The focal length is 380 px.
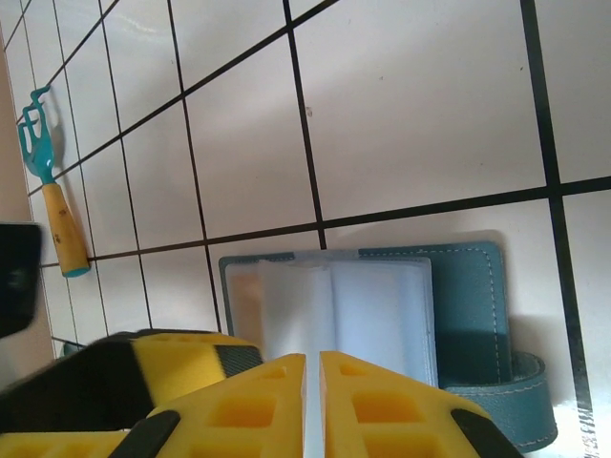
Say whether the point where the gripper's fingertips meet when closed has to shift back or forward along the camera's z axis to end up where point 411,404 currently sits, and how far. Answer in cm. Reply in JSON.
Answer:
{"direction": "back", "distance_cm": 2.6}

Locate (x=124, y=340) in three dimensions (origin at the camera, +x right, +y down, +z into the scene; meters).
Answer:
(-0.084, 0.050, 0.175)

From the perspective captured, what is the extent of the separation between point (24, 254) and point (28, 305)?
2.1 cm

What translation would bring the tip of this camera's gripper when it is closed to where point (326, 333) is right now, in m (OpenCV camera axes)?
(0.007, 0.010, 0.075)

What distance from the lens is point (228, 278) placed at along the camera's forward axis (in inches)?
9.51

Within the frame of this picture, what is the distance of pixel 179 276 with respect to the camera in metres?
0.28

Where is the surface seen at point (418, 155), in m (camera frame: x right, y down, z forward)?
(0.045, -0.031, 0.151)

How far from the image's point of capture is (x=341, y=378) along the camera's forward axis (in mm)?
75

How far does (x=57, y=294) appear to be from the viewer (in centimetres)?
48.1

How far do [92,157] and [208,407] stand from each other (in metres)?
0.37

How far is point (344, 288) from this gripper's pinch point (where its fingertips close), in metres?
0.07

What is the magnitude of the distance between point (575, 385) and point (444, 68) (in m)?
0.12

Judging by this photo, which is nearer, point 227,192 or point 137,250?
point 227,192

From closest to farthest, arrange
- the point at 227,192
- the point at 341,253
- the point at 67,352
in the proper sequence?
1. the point at 341,253
2. the point at 227,192
3. the point at 67,352

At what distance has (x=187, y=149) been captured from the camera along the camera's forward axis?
0.26m

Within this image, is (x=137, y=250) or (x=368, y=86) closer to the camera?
(x=368, y=86)

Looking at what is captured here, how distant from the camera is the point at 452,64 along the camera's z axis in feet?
0.45

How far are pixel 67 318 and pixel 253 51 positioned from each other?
427mm

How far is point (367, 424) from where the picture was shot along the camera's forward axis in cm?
5.9

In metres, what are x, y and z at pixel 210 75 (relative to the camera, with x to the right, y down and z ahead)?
(-0.058, -0.097, 0.231)

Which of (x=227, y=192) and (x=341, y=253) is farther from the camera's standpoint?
(x=227, y=192)

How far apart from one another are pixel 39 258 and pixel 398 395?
15.4 cm

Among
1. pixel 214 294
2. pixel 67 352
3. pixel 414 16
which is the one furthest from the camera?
pixel 67 352

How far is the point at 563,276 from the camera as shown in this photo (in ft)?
0.41

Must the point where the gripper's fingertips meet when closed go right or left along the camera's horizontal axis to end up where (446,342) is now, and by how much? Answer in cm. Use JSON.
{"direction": "right", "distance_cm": 5.4}

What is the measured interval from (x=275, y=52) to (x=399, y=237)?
0.12 meters

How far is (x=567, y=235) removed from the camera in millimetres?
121
